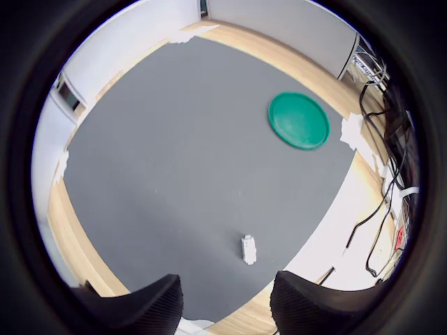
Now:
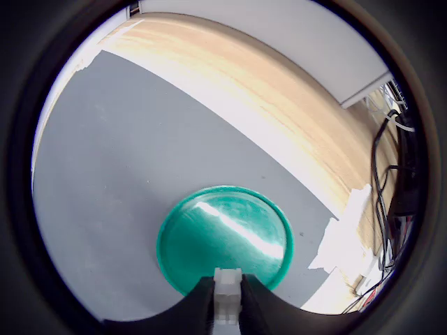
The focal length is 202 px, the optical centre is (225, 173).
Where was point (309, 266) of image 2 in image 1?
[340, 139]
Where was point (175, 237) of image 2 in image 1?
[278, 109]
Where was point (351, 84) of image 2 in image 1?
[339, 67]
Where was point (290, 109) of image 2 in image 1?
[314, 77]
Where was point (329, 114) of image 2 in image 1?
[332, 82]
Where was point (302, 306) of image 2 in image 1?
[348, 174]
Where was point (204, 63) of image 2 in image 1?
[275, 56]
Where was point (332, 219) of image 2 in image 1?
[343, 119]
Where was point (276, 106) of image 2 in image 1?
[308, 75]
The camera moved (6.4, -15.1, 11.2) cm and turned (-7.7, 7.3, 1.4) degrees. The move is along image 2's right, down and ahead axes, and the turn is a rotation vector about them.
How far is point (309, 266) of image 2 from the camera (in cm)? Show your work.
Same point in image 1: (340, 139)
Lens distortion: too large to triangulate
Estimated depth ≈ 11.8 cm
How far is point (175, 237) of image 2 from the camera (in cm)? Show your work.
Same point in image 1: (278, 109)
Lens distortion: too large to triangulate
Estimated depth ≈ 11.0 cm
